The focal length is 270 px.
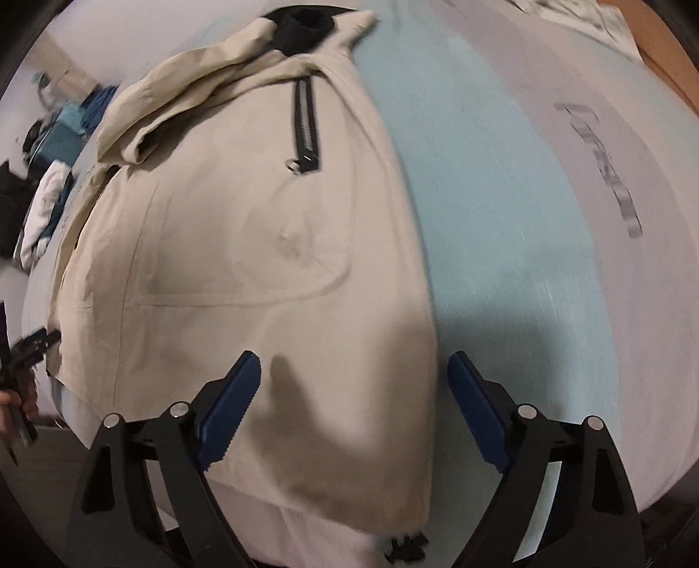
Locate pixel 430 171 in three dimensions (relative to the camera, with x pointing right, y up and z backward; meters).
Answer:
(0.050, 0.078, -0.167)

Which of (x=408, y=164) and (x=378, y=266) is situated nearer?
(x=378, y=266)

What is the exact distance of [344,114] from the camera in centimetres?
18.7

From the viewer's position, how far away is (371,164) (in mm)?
162

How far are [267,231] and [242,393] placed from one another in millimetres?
110

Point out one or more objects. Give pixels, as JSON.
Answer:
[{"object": "brown floor", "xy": [669, 57]}]

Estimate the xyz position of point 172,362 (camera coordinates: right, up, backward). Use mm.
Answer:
(-128, -54, -150)

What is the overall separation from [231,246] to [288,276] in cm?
5.6

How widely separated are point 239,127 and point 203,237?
0.13 meters

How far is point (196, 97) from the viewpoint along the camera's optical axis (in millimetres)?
191

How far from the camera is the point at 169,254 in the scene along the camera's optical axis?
0.19m

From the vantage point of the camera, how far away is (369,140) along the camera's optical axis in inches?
6.56

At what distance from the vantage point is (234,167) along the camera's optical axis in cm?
20.2

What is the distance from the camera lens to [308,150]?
0.18 meters

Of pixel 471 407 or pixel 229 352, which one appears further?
pixel 229 352

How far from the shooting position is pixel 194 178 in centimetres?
21.1

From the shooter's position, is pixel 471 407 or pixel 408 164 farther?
pixel 408 164

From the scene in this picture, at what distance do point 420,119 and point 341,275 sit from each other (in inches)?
5.79
